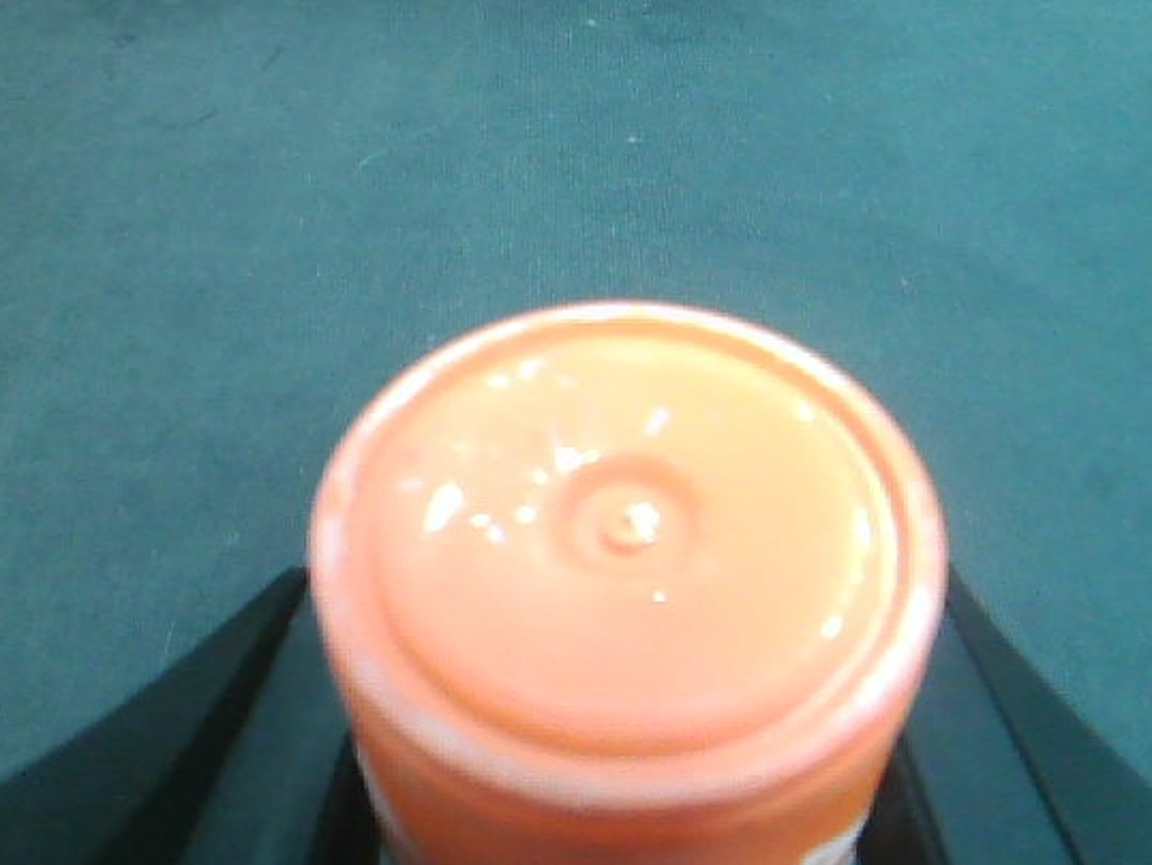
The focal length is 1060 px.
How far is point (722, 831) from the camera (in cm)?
7.4
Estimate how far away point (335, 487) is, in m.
0.089
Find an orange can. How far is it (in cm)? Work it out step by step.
Position in the image: (628, 544)
Opposite edges: (315, 597), (941, 597)
Size in pixels = 941 − 315 = 626 px
True size ≈ 4.8 cm
Depth = focal length × true size / size in pixels = 1060 × 4.8 / 626 = 8.1 cm
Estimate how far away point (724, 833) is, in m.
0.074
